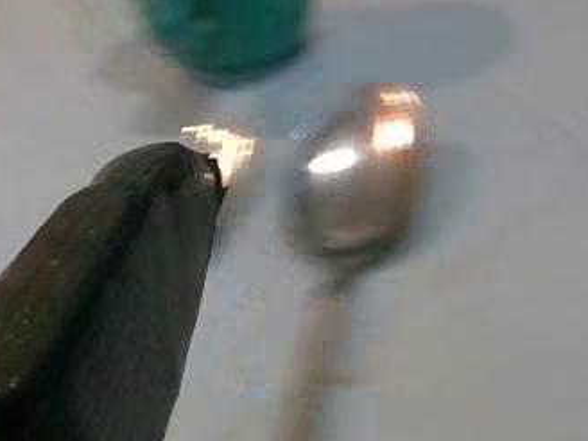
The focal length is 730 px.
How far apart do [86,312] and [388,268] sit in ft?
0.448

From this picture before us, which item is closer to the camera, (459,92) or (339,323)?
(339,323)

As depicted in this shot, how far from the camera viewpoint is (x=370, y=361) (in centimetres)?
17.4

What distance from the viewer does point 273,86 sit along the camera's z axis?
0.290m

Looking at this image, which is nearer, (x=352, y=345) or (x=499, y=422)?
(x=499, y=422)

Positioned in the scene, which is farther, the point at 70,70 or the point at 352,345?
the point at 70,70

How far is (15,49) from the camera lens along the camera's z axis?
37.6cm

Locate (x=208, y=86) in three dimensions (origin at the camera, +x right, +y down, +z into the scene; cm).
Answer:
(-3.5, -5.5, 30.1)

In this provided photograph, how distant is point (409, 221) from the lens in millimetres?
210

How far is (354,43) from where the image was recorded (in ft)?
1.013

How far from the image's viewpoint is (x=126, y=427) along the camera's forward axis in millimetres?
76

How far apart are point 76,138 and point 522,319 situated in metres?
0.188

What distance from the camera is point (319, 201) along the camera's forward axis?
196mm

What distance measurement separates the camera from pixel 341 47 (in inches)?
12.12

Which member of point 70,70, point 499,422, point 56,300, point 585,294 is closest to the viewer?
point 56,300

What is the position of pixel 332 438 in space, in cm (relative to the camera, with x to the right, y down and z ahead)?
(0.9, 4.6, 16.1)

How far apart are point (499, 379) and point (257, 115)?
0.147 metres

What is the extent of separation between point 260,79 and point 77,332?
0.240 metres

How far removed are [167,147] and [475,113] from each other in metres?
0.175

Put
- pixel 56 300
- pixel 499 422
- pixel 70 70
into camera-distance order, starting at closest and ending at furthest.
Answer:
pixel 56 300 → pixel 499 422 → pixel 70 70

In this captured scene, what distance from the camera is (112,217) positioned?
76mm

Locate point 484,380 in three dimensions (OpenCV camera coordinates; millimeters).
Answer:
(43, 35, 163)

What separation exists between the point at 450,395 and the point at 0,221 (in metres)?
0.163
